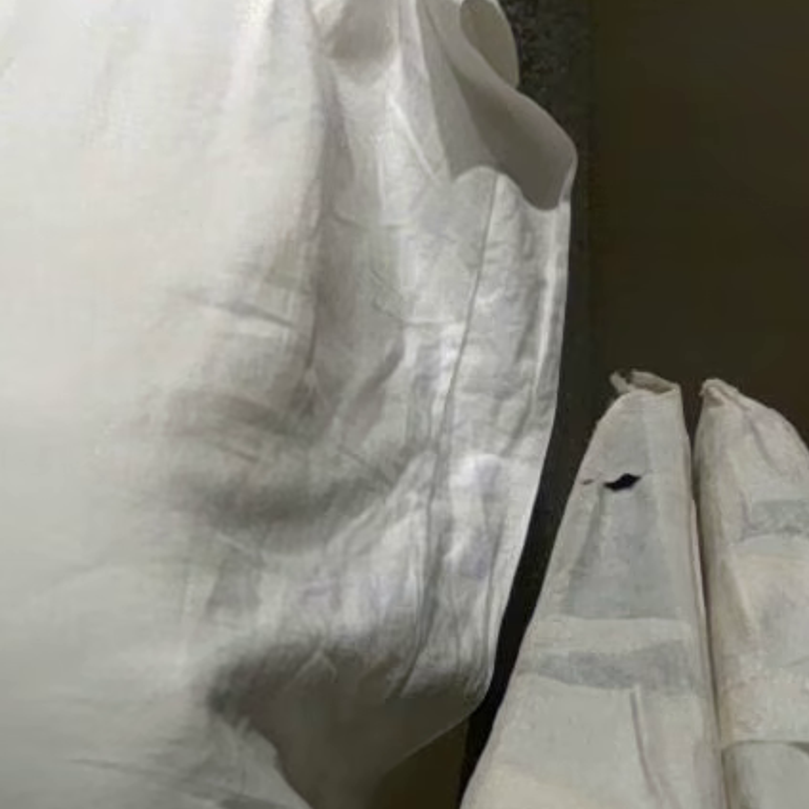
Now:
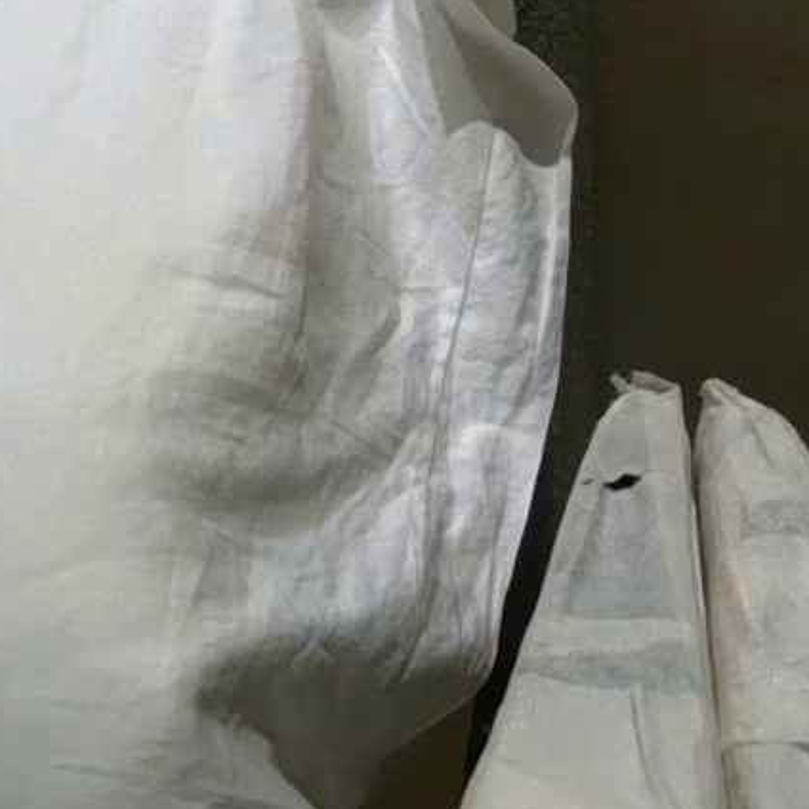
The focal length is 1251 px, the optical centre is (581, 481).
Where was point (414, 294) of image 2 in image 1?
[418, 329]
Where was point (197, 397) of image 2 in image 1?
[213, 417]
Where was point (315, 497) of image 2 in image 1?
[322, 516]
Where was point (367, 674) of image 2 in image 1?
[369, 686]
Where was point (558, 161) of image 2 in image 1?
[557, 205]
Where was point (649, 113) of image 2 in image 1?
[644, 166]
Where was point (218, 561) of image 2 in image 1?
[231, 572]
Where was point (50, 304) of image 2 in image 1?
[75, 327]
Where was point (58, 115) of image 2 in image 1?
[84, 152]
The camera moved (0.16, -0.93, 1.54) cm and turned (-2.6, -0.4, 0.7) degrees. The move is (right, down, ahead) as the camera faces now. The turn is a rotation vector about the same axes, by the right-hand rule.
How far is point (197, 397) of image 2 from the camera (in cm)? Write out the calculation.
Same point in image 1: (213, 417)
Lens distortion: small
With the camera's turn undone = (213, 417) rotated by (2.6, 0.4, -0.7) degrees = (220, 365)
Disparity in y = 365 − 397 = -32 px
Pixels from centre = 365 − 481 = -116 px
Depth = (focal length × move down − pixels from centre × move ahead) ÷ disparity = (1251 × (-0.93) − (-116) × 1.54) ÷ (-32) = (-1163.43 − (-178.64)) ÷ (-32) = -984.79 ÷ (-32) = 30.8 cm
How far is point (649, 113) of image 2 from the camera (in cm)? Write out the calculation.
Same point in image 1: (644, 166)
Lens distortion: small
With the camera's turn undone = (644, 166) rotated by (2.6, 0.4, -0.7) degrees = (649, 104)
Disparity in y = 104 − 113 = -9 px, too small to triangulate
Estimated depth ≈ 74.8 cm
